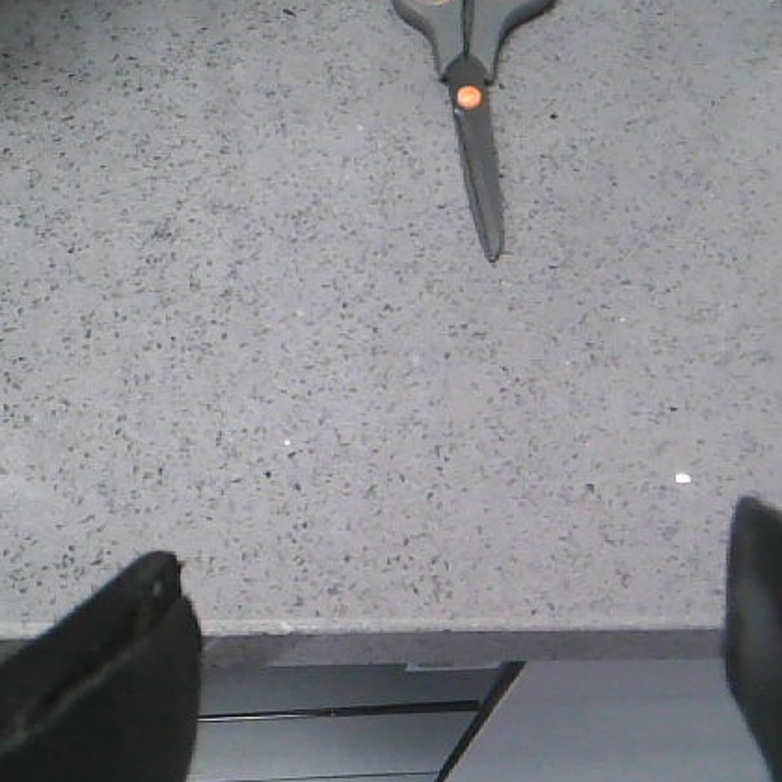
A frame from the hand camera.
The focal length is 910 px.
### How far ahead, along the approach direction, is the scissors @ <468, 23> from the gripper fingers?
33.5 centimeters.

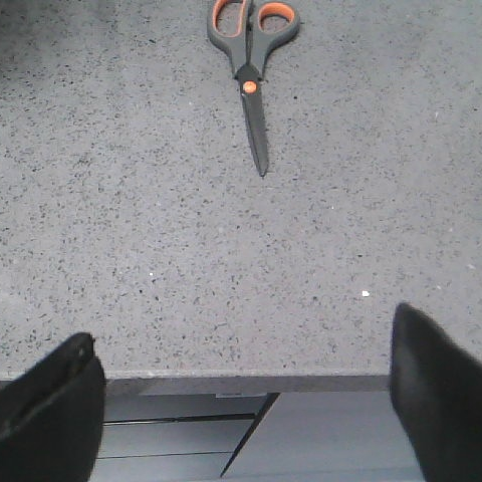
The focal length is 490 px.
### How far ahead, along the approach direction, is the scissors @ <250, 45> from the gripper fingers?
33.7 centimeters.

